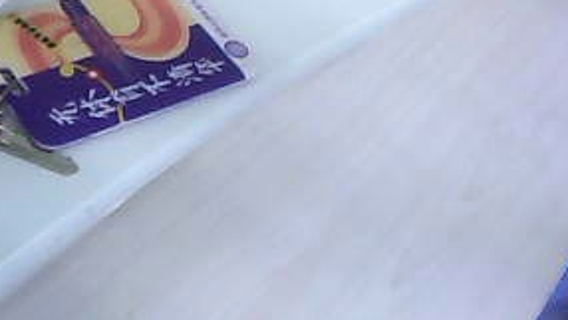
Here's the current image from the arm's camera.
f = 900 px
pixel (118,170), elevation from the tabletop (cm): 0
